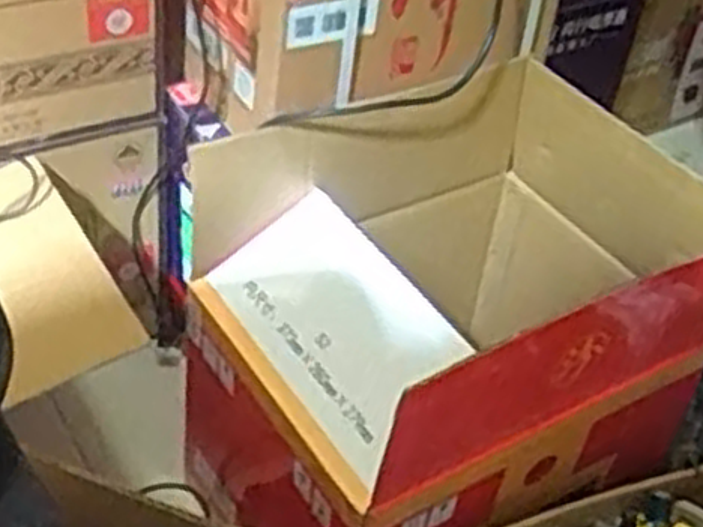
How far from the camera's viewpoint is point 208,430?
103.3 cm

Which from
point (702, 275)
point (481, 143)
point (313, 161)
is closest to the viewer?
point (702, 275)

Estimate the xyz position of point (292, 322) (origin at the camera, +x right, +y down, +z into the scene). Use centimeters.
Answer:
(-4.9, 4.7, 88.8)

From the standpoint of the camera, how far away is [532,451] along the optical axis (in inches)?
34.45

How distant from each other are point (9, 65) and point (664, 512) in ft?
2.215

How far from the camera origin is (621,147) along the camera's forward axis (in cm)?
95.6

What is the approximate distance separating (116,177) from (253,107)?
0.187 meters

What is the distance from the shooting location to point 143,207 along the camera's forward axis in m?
1.114

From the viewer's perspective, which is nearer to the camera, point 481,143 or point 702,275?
point 702,275

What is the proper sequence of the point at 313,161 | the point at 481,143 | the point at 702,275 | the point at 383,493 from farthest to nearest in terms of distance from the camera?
the point at 481,143
the point at 313,161
the point at 702,275
the point at 383,493

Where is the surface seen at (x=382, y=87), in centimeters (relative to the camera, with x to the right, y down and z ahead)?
(2.8, -16.0, 97.5)

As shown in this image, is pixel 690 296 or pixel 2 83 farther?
pixel 2 83

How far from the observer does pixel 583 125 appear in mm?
987

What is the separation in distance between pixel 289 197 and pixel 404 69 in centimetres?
16.4

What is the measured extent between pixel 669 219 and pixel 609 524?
265 mm

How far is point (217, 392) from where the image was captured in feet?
3.313

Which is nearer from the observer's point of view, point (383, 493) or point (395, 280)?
point (383, 493)

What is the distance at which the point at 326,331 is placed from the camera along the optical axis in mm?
871

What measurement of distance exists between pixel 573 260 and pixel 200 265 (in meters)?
0.379

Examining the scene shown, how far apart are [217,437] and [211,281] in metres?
0.186

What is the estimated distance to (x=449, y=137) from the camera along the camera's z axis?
3.360 feet

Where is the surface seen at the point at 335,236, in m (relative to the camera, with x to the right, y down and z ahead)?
(-0.014, -0.023, 0.912)

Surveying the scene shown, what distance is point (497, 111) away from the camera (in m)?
1.045
